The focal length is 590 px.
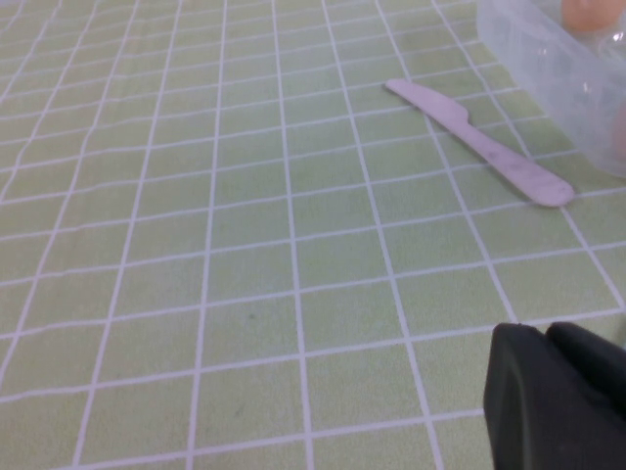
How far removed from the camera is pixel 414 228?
32.9 cm

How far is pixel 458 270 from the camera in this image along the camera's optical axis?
0.30 m

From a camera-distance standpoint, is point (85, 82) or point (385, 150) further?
point (85, 82)

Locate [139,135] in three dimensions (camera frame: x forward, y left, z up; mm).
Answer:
(454, 133, 80)

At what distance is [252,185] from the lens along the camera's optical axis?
15.12 inches

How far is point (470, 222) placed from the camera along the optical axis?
0.33 meters

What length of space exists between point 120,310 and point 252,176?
12.4 centimetres

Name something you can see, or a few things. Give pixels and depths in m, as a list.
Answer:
- pink knife (479, 142): 0.375 m
- egg box (543, 70): 0.383 m

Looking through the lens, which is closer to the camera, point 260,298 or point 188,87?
point 260,298

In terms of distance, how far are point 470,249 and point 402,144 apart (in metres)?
0.11

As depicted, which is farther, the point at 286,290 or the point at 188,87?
the point at 188,87

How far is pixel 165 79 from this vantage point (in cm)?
51.5

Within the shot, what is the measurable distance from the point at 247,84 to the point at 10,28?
13.89 inches

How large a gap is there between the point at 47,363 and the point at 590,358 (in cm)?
27.4

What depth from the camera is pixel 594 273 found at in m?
0.28

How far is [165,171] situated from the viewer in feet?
1.35

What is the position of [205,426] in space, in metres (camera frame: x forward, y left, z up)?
(0.258, 0.047, -0.080)

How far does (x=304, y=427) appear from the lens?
0.820 feet
